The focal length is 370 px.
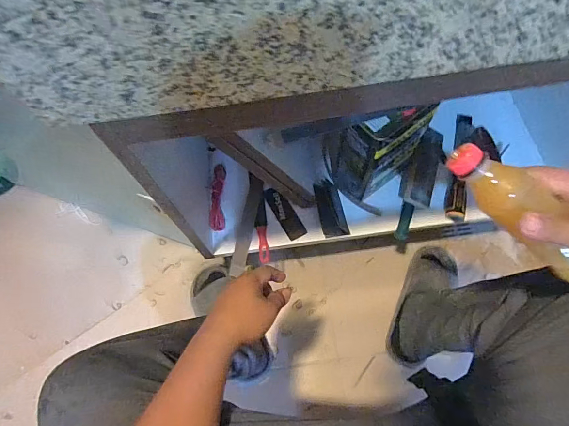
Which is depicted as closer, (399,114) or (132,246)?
(399,114)

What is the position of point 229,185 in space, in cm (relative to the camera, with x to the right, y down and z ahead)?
(-12.6, -6.4, 83.8)

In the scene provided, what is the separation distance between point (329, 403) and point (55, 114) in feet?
2.482

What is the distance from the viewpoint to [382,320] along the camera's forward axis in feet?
2.788

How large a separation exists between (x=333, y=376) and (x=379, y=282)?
24.2 centimetres

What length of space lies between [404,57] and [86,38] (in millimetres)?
231

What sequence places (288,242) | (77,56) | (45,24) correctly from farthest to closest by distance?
1. (288,242)
2. (77,56)
3. (45,24)

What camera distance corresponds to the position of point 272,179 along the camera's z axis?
673mm

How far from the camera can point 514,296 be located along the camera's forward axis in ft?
1.660

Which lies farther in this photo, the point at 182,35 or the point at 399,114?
the point at 399,114

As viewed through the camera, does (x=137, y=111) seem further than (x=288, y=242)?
No

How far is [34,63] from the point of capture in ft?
0.827

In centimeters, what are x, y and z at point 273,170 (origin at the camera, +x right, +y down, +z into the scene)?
(-1.9, -7.6, 65.3)

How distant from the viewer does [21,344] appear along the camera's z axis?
3.314 ft

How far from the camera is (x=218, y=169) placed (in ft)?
2.801

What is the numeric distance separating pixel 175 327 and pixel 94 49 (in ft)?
1.522

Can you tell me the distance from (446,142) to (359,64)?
0.684 meters

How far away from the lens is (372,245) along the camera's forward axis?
3.122 ft

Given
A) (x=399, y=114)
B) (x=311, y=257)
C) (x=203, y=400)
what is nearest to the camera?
(x=203, y=400)

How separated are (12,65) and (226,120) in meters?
0.299

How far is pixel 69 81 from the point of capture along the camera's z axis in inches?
10.62

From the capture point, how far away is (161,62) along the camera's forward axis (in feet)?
0.877

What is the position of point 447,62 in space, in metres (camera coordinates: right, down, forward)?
(0.135, -0.126, 0.305)
